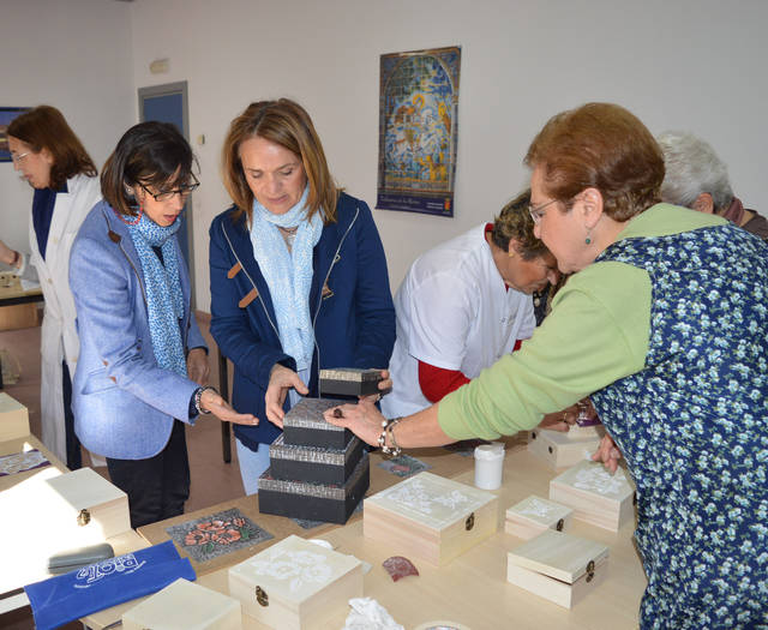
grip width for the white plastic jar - 6 centimetres.
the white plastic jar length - 11 centimetres.
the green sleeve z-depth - 172 centimetres.
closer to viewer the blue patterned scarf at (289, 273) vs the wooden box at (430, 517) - The wooden box.
